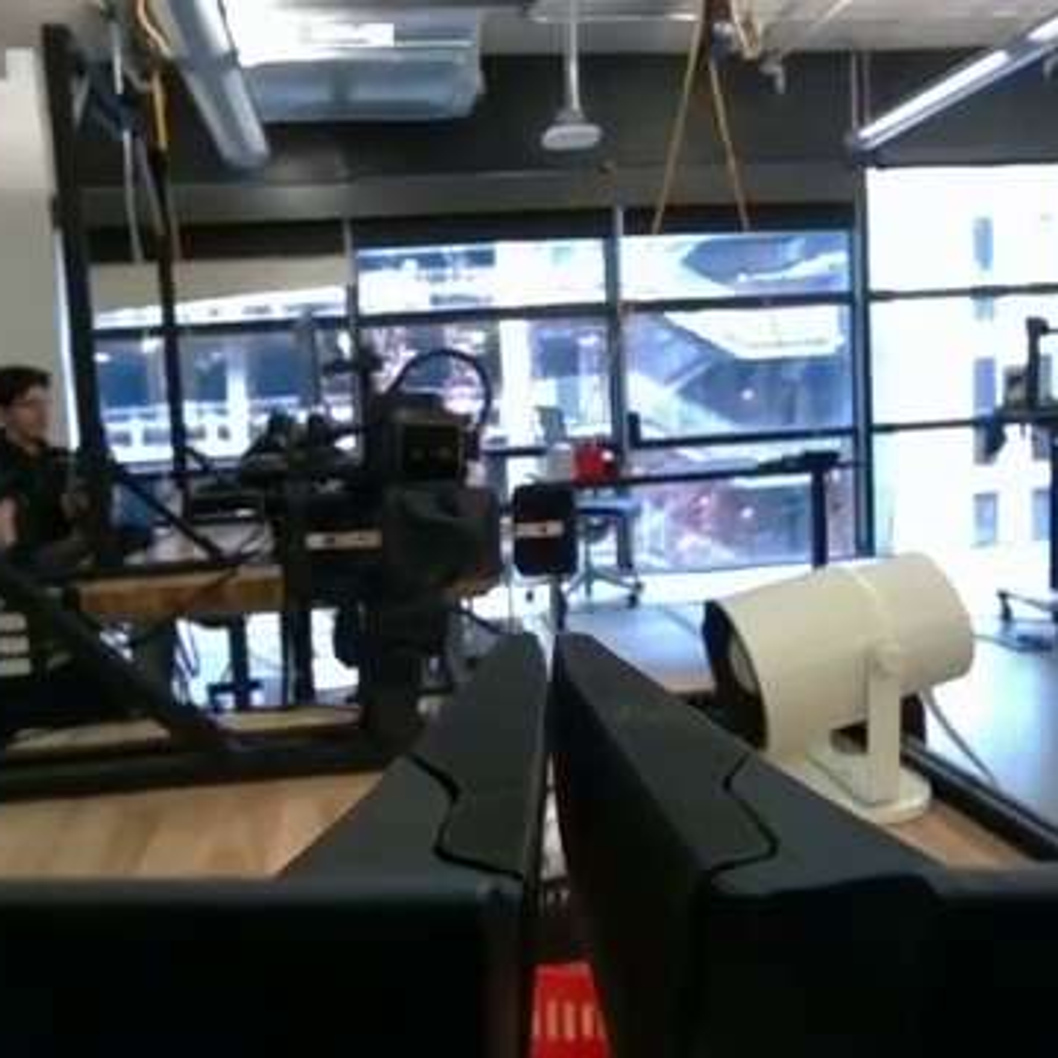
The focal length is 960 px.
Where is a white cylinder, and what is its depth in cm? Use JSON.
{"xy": [844, 612], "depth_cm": 61.0}
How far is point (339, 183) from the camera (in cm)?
435.5
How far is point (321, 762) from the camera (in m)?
0.756
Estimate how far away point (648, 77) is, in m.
4.406
